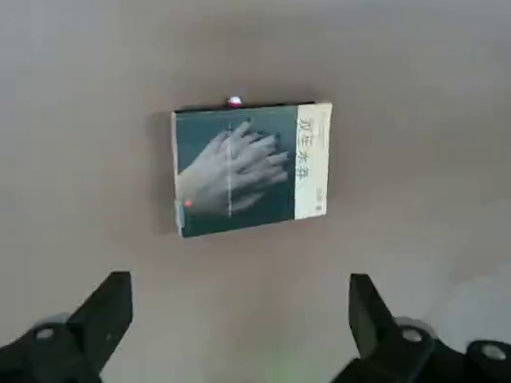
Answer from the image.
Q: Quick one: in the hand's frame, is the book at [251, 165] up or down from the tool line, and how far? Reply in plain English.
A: Measured in the wrist cam image, the book at [251, 165]'s vertical distance from the end effector's aim line is 0.1cm up.
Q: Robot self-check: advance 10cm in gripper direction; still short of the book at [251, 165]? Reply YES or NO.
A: YES
